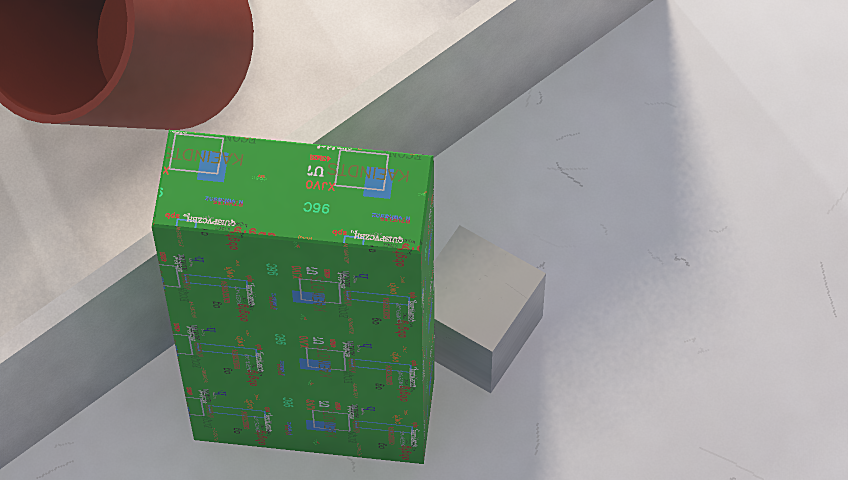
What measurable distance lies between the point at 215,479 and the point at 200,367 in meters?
0.07

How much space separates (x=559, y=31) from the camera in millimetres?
1075

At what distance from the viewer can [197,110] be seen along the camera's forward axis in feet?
3.35

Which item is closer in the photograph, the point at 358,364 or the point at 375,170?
the point at 375,170

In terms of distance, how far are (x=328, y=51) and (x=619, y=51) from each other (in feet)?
0.37

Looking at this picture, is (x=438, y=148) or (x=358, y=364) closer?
(x=358, y=364)

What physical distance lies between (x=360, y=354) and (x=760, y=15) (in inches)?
10.22

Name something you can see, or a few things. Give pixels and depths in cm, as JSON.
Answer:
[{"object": "box", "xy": [300, 293], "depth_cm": 90.9}]

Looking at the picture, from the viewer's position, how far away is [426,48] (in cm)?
101.8

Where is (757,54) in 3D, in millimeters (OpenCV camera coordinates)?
(130, -73, 1104)

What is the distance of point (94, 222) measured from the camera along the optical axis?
1068 mm

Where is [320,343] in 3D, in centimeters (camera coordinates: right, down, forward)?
(-3.5, 3.5, 94.1)

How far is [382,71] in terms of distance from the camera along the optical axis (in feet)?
3.33

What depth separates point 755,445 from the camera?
1029mm

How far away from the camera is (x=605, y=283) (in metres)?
1.06

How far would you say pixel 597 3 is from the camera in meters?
1.08

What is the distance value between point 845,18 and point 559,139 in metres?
0.13
